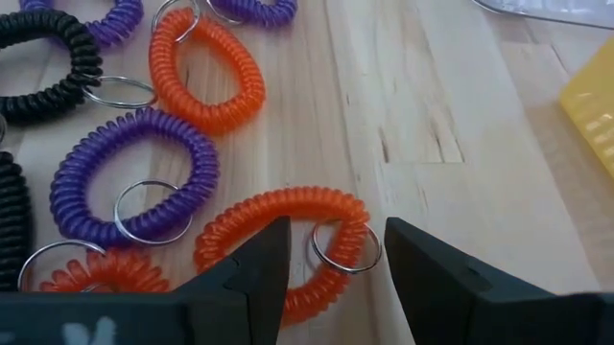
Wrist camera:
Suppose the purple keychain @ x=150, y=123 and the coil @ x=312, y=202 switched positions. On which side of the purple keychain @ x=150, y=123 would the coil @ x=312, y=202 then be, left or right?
Left
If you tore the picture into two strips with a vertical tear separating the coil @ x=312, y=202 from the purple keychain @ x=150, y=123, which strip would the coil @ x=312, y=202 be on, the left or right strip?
Right
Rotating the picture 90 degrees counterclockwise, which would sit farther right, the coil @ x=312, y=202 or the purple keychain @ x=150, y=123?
The coil
